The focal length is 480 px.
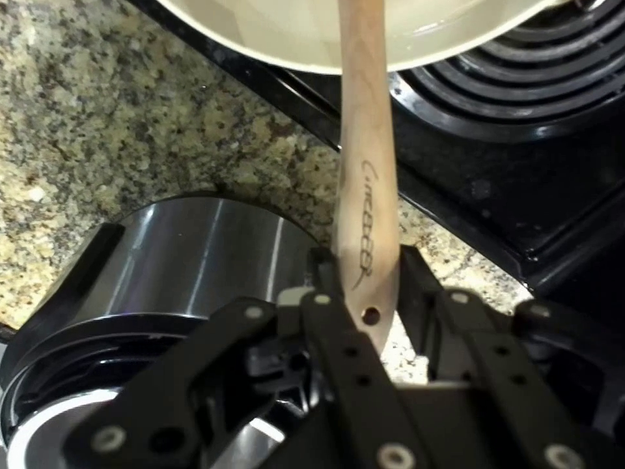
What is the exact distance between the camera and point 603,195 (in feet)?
1.183

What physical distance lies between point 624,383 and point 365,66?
0.122 metres

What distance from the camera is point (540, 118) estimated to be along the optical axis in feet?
1.062

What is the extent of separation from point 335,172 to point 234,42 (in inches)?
7.24

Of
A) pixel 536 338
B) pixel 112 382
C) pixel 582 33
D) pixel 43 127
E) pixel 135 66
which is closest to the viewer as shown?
pixel 536 338

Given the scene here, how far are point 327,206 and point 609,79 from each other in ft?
0.719

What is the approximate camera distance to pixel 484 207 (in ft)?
1.204

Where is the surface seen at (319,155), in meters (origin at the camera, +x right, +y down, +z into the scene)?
(0.006, -0.066, 0.401)

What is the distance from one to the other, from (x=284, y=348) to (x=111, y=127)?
0.332 meters

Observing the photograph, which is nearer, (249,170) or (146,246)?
(146,246)

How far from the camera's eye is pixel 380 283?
0.524 feet

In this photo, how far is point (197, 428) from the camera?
0.294 feet

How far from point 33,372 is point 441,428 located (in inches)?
10.34

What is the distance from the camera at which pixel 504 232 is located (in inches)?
14.88

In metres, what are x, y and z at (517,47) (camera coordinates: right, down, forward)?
(0.121, -0.111, 0.294)

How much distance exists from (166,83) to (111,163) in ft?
0.296

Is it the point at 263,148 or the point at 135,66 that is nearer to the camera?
the point at 135,66

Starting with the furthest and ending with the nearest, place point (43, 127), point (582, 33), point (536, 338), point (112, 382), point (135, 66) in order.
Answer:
1. point (43, 127)
2. point (135, 66)
3. point (582, 33)
4. point (112, 382)
5. point (536, 338)

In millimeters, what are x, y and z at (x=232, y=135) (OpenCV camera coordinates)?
(-66, -82, 390)

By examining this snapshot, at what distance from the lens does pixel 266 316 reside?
11.9cm

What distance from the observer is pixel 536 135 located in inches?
13.03

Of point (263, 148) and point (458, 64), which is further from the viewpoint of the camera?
point (263, 148)

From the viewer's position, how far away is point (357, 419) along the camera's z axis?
0.077 metres
